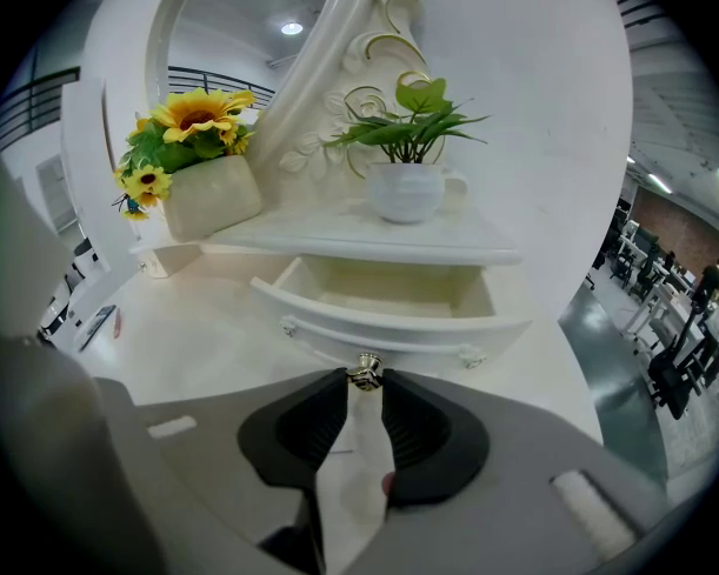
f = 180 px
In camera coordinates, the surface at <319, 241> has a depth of 12 centimetres.
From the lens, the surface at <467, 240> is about 11 centimetres away.
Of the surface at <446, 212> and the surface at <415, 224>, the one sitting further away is the surface at <446, 212>.
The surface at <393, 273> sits 19 centimetres from the camera.
